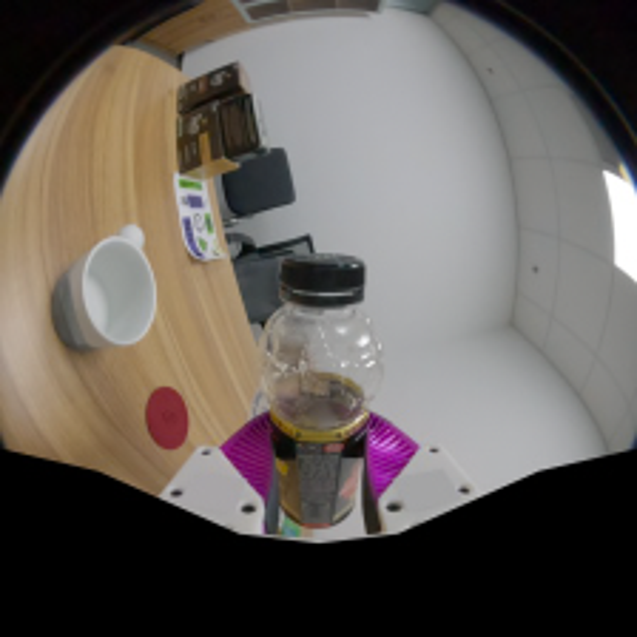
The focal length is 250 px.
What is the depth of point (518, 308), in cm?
169.4
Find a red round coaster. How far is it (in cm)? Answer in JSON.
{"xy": [172, 416], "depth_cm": 28.3}
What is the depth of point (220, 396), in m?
0.435
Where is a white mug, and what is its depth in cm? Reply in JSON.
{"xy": [115, 285], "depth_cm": 18.1}
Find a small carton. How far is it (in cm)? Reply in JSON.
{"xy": [197, 220], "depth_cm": 43.3}
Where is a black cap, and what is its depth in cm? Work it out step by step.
Location: (322, 280)
Edge pixels: (282, 280), (362, 280)
Size in pixels = 362 − 282 = 80 px
Actual size ≈ 3.2 cm
Depth = focal length × actual size ÷ size in pixels = 250 × 3.2 ÷ 80 = 10.0 cm
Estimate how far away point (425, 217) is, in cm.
150.1
